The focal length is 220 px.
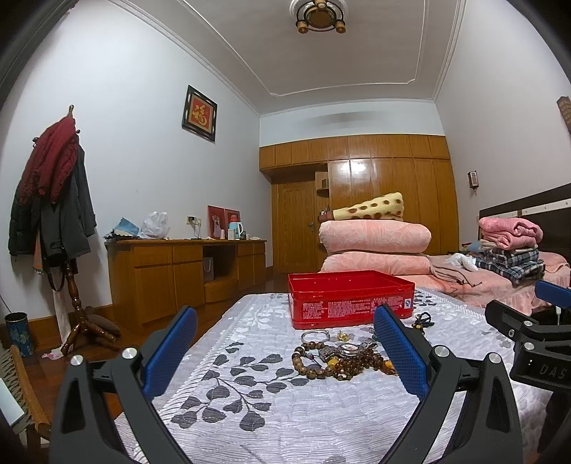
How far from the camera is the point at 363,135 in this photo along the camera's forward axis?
3.389 m

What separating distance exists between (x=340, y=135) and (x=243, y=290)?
3083 millimetres

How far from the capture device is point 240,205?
11.176 ft

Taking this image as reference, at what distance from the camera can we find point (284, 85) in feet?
10.155

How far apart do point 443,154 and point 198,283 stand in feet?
13.736

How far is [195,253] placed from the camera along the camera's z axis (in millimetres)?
1845

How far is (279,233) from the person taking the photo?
14.466ft

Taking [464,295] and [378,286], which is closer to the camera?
[378,286]

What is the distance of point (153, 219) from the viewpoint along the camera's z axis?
1.525m

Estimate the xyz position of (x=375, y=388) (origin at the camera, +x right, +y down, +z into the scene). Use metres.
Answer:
(0.094, 0.151, 0.178)

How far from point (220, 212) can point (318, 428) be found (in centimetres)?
301.0

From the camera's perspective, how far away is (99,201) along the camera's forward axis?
127.2 cm

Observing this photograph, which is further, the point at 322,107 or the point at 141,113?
the point at 322,107

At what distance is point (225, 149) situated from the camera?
2992 mm

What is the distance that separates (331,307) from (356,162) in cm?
360.0

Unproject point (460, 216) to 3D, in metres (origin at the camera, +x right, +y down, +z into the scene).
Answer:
(2.880, -0.442, 2.745)

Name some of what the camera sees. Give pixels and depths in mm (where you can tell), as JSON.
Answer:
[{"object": "silver bangle", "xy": [314, 336]}, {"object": "red tin box", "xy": [348, 298], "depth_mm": 364}, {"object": "dark bead string", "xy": [423, 319]}, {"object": "coat stand", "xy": [74, 292]}, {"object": "wooden desk", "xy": [186, 271], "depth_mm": 1721}, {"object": "watch", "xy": [348, 352], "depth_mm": 255}]

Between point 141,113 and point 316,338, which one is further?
point 141,113
